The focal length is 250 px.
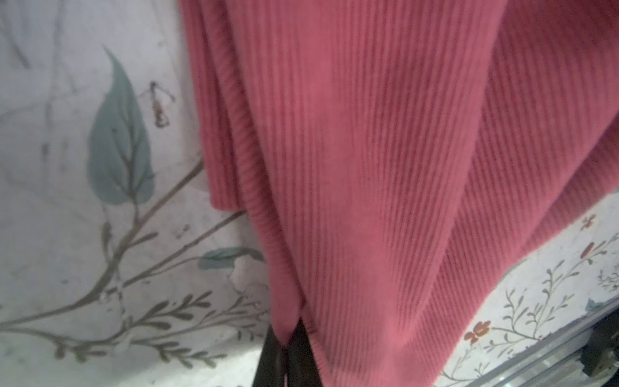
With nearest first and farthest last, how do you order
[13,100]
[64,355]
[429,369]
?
[13,100]
[64,355]
[429,369]

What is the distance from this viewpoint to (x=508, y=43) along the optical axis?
6.7cm

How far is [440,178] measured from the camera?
7.1 centimetres

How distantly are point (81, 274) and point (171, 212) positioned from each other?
0.029m

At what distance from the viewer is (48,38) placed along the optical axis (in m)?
0.044

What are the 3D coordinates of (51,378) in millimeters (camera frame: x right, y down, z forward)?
(-78, 53, 68)

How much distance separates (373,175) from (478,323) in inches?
5.07

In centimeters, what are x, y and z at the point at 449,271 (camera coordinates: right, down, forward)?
(5.1, 2.7, 9.6)

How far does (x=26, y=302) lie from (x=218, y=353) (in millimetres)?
57

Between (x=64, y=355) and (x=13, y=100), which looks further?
(x=64, y=355)

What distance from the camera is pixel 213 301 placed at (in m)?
0.078

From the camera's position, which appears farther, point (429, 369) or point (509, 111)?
point (429, 369)

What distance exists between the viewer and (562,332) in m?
0.195

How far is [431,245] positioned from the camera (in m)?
0.082

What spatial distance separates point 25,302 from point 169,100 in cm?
6.3

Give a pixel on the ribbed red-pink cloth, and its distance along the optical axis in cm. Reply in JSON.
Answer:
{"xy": [376, 168], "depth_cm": 7.2}

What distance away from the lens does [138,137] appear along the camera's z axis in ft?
0.180

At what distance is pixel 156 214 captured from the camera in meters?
0.062
